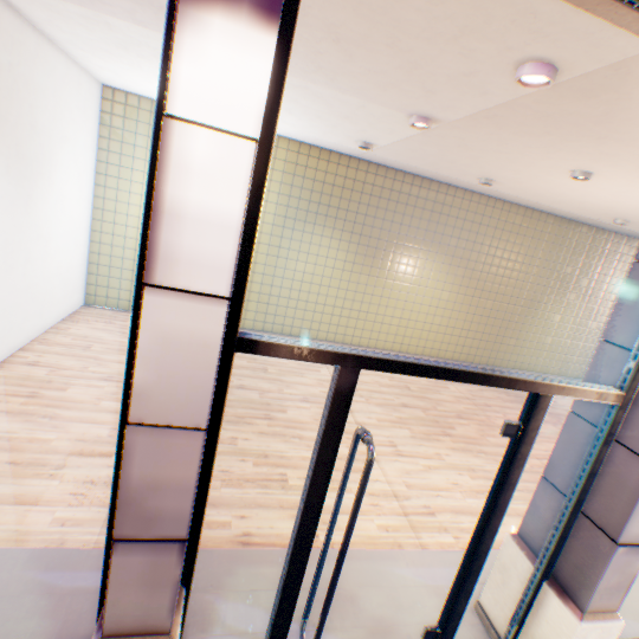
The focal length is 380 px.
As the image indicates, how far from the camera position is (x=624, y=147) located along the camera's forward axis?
161 inches

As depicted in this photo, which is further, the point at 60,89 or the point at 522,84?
the point at 60,89

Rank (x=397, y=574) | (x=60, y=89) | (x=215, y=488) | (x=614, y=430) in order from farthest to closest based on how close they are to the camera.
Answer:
1. (x=60, y=89)
2. (x=215, y=488)
3. (x=397, y=574)
4. (x=614, y=430)

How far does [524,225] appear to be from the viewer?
32.4ft

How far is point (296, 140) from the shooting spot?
799 cm

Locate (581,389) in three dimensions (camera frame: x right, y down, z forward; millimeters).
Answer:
(1585, 424, 2298)

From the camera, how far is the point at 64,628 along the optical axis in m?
2.51

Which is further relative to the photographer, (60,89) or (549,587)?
(60,89)

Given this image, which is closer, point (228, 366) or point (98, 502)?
point (228, 366)

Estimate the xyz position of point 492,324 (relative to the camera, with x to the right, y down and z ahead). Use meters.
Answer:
(4.84, 0.14, 10.58)

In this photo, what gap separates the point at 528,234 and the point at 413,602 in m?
9.43

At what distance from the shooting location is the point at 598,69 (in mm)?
2722

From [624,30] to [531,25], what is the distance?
58 cm

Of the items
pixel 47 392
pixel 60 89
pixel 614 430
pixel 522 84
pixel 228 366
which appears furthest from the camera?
pixel 60 89

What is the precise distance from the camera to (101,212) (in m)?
7.80

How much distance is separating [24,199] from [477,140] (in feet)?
20.4

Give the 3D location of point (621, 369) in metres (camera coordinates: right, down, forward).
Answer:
(1.99, 0.33, 2.50)

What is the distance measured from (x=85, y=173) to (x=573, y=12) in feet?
25.3

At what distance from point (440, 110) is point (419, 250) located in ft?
17.6

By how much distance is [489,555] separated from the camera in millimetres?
3985

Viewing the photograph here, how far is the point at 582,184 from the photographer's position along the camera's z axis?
19.8 ft

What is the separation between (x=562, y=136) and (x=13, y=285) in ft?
23.8

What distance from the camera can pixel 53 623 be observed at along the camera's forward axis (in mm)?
2528
